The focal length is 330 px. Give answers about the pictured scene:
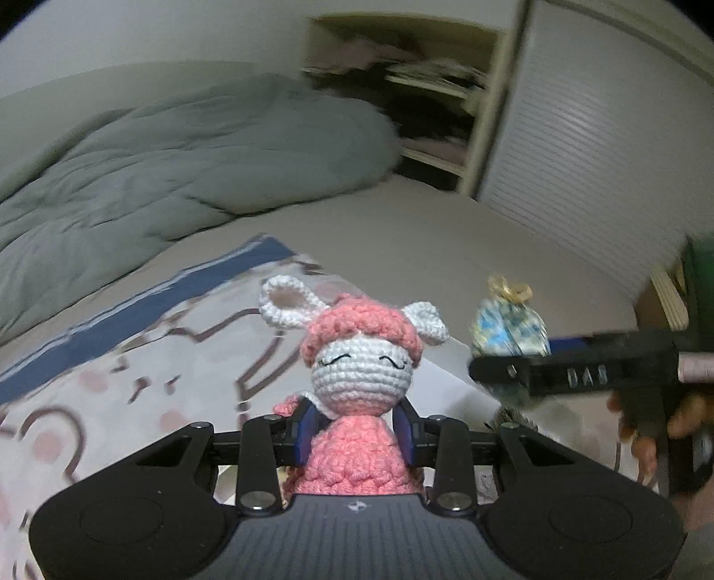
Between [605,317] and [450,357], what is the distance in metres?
0.54

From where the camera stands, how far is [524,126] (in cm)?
79.0

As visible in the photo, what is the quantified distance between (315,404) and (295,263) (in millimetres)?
425

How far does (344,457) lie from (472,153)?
104.1cm

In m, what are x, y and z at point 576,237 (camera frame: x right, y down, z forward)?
(0.678, -0.274, 0.841)

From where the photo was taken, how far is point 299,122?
84.4cm

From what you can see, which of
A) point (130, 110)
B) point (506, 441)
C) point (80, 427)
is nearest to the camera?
point (506, 441)

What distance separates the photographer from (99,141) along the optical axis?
0.54m

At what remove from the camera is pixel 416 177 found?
107.0 centimetres

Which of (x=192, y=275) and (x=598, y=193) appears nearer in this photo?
(x=192, y=275)

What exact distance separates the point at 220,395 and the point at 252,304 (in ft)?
0.51

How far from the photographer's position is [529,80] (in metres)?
0.70

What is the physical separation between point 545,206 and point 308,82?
1069 millimetres

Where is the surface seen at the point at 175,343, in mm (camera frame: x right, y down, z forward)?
(-228, 22, 376)

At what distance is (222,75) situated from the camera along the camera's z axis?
33.11 inches

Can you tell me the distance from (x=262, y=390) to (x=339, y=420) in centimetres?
25.3

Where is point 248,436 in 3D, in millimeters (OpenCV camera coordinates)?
(-31, 32, 89)

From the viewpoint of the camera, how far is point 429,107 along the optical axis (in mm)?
1085

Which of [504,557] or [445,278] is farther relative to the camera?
[445,278]

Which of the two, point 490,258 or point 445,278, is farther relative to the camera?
point 490,258

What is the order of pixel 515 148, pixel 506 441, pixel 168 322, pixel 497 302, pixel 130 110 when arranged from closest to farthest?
pixel 506 441 < pixel 497 302 < pixel 168 322 < pixel 130 110 < pixel 515 148

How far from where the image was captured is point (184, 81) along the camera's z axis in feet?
2.44

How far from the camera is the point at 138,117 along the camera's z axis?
0.60 m
